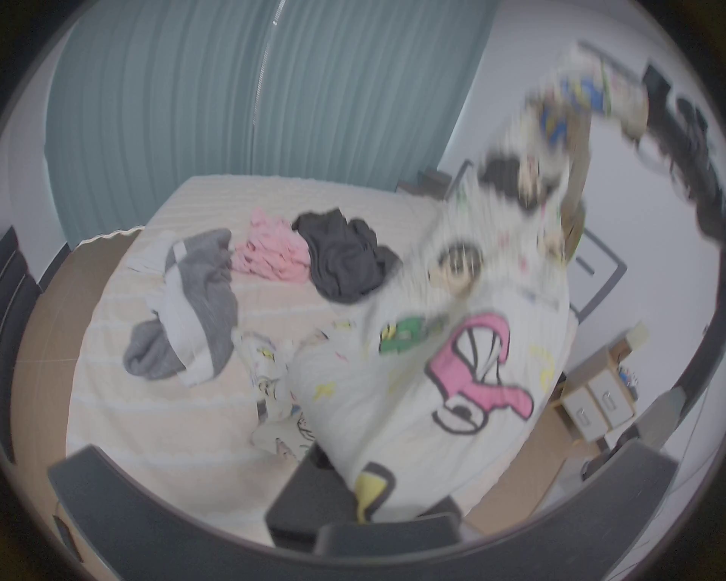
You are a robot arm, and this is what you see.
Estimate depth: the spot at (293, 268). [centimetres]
Looks like 41 centimetres.

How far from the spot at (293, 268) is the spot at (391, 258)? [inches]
About 9 inches apart.

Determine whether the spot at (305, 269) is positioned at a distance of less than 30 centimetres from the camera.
no

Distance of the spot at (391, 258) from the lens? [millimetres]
The depth is 481 millimetres.

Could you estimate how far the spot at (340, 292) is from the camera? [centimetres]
I'd say 40 centimetres.

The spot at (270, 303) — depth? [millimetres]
Estimated at 359 millimetres.

